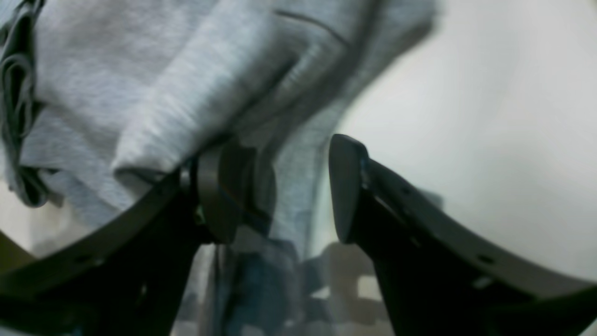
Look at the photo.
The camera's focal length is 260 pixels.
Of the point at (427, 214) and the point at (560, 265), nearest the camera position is the point at (427, 214).
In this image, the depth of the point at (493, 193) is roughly 9.5 cm.
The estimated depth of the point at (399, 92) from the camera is 10.0 cm.
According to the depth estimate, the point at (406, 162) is 10.4 cm from the camera.
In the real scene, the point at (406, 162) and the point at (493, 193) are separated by 3.3 cm, point to point.
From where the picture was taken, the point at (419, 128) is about 10.0 cm away.
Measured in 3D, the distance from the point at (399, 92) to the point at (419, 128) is 1.6 cm.
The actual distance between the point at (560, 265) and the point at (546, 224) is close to 1.6 cm.
